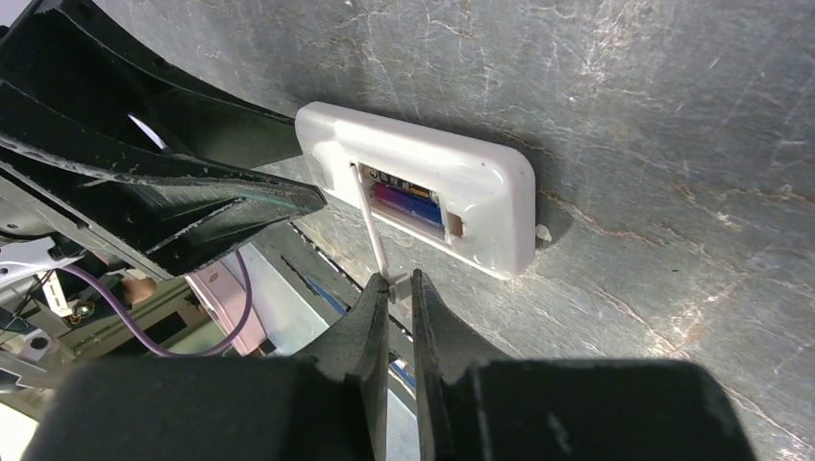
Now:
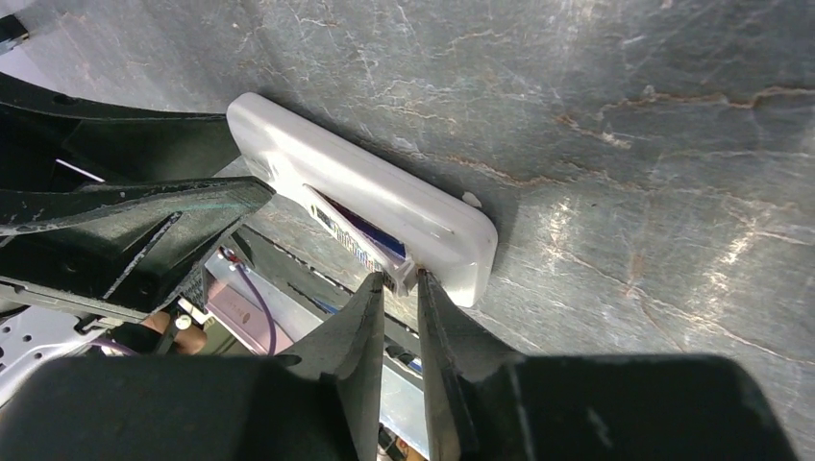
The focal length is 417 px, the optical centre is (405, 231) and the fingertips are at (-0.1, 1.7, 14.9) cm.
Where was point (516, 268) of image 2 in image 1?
[560, 304]
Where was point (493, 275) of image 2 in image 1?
[531, 304]
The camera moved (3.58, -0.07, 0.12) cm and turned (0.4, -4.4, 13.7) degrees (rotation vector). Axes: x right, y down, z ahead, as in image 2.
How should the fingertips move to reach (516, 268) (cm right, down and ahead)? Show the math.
In image 1: (560, 304)
Lens distortion: small
Without the rotation = (560, 304) rotated by (-0.4, 4.4, -13.7) degrees = (611, 265)
Parallax in x = 611 − 516 = 95 px
Pixels from centre = 611 − 405 = 206 px
Depth = (focal length × move right − pixels from centre × move ahead) / parallax = (417 × 3.58 − 206 × 0.12) / 95 = (1492.86 − 24.72) / 95 = 1468.14 / 95 = 15.5 cm
Right of the camera = (x − centre x) × depth / focal length = (516 − 405) × 15.5 / 417 = 4.1 cm
Down from the camera = (y − centre y) × depth / focal length = (268 − 231) × 15.5 / 417 = 1.4 cm
From the fingertips = (right, down, depth) − fingertips = (4.1, 1.4, 15.5) − (-0.1, 1.7, 14.9) = (4.2, -0.3, 0.6) cm
Between the fingers? maybe
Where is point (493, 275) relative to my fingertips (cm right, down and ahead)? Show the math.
In image 1: (531, 304)
Lens distortion: small
Without the rotation = (531, 304) rotated by (-0.4, 4.4, -13.7) degrees = (581, 272)
Parallax in x = 581 − 493 = 88 px
Pixels from centre = 581 − 405 = 176 px
Depth = (focal length × move right − pixels from centre × move ahead) / parallax = (417 × 3.58 − 176 × 0.12) / 88 = (1492.86 − 21.12) / 88 = 1471.74 / 88 = 16.7 cm
Right of the camera = (x − centre x) × depth / focal length = (493 − 405) × 16.7 / 417 = 3.5 cm
Down from the camera = (y − centre y) × depth / focal length = (275 − 231) × 16.7 / 417 = 1.8 cm
From the fingertips = (right, down, depth) − fingertips = (3.5, 1.8, 16.7) − (-0.1, 1.7, 14.9) = (3.6, 0.1, 1.8) cm
Between the fingers? maybe
